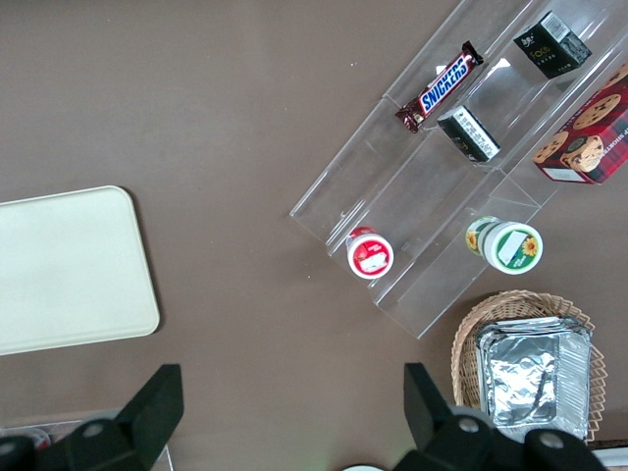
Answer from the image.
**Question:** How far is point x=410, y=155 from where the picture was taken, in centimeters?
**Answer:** 58.5 centimeters

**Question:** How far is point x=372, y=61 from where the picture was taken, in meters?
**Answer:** 0.574 meters

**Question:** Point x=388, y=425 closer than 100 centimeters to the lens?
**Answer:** Yes

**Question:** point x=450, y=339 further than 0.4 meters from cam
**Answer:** Yes

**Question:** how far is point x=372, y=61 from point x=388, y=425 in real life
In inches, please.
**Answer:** 23.8 inches

